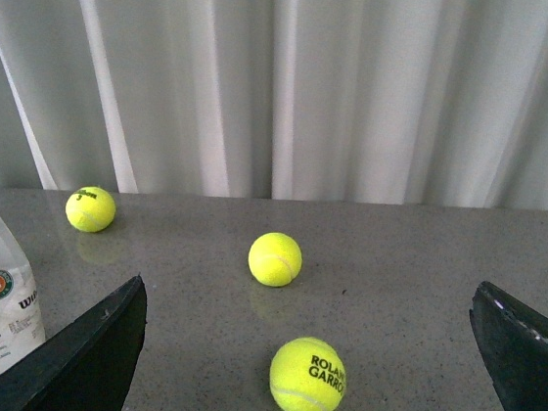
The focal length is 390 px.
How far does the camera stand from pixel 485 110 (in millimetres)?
619

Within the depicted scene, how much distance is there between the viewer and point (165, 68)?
61.7 centimetres

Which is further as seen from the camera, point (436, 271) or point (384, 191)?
point (384, 191)

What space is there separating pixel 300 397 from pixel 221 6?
0.490m

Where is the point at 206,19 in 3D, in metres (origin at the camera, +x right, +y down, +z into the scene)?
(-0.094, -0.261, 0.539)

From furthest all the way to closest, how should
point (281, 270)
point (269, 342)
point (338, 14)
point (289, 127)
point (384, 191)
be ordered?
point (384, 191) > point (289, 127) > point (338, 14) > point (281, 270) > point (269, 342)

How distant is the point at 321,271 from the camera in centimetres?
53.6

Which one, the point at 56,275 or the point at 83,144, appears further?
the point at 83,144

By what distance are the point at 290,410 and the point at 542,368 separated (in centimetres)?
29.8

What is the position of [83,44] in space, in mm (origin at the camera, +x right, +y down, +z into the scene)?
(-292, -247, 589)

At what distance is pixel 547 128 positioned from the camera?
0.648 meters

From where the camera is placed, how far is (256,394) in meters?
0.373

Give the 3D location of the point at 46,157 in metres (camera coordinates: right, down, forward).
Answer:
(-0.397, -0.085, 0.671)

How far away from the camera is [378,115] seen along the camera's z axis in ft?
2.063

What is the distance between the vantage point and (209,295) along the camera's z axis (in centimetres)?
48.9

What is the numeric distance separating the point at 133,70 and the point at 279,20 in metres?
0.234

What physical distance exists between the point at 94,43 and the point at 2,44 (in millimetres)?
139

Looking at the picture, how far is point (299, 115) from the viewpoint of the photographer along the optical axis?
2.012 ft

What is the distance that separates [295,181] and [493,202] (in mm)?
379

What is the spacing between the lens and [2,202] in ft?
2.224

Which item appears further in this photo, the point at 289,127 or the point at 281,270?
the point at 289,127

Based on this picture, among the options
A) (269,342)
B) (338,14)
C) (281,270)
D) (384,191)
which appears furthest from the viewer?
(384,191)

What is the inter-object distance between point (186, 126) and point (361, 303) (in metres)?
0.413
